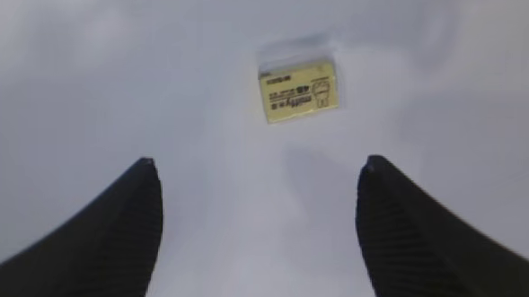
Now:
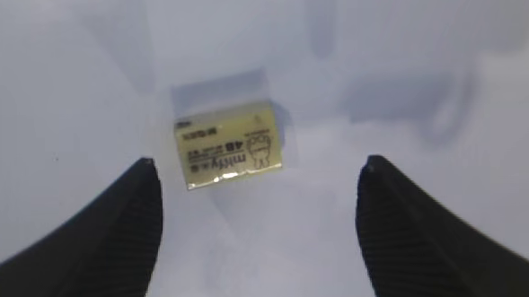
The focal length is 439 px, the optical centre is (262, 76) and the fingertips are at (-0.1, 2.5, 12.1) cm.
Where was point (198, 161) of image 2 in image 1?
[276, 100]
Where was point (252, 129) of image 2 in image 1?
[316, 76]
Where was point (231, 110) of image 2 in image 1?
[299, 65]
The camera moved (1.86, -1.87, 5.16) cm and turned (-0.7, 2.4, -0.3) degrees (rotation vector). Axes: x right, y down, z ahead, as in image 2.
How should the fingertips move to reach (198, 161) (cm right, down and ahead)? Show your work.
Same point in image 1: (276, 100)
Lens distortion: small
Without the rotation = (276, 100) rotated by (0.7, -2.4, 0.3) degrees = (257, 95)
Shift in y = 95 - 161 = -66 px
Pixels from centre = 95 - 76 = 19 px
Depth = (focal length * move down - pixels from centre * move ahead) / shift = (439 * (-1.87) - 19 * 5.16) / (-66) = (-820.93 - 98.04) / (-66) = -918.97 / (-66) = 13.9 cm
Right of the camera = (x - centre x) * depth / focal length = (198 - 262) * 13.9 / 439 = -2.0 cm
Down from the camera = (y - centre y) * depth / focal length = (161 - 76) * 13.9 / 439 = 2.7 cm
Offset = (right, down, depth) - fingertips = (-2.0, 2.7, 13.9) - (-0.1, 2.5, 12.1) = (-1.9, 0.2, 1.8) cm
Would the fingertips close on that exact spot? no
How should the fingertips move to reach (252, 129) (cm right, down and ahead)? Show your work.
Same point in image 1: (316, 76)
Lens distortion: small
Without the rotation = (316, 76) rotated by (0.7, -2.4, 0.3) degrees = (297, 71)
Shift in y = 71 - 129 = -58 px
Pixels from centre = 71 - 76 = -5 px
Depth = (focal length * move down - pixels from centre * move ahead) / shift = (439 * (-1.87) - (-5) * 5.16) / (-58) = (-820.93 - (-25.8)) / (-58) = -795.13 / (-58) = 13.7 cm
Right of the camera = (x - centre x) * depth / focal length = (252 - 262) * 13.7 / 439 = -0.3 cm
Down from the camera = (y - centre y) * depth / focal length = (129 - 76) * 13.7 / 439 = 1.7 cm
Offset = (right, down, depth) - fingertips = (-0.3, 1.7, 13.7) - (-0.1, 2.5, 12.1) = (-0.2, -0.8, 1.6) cm
Would the fingertips close on that exact spot? no
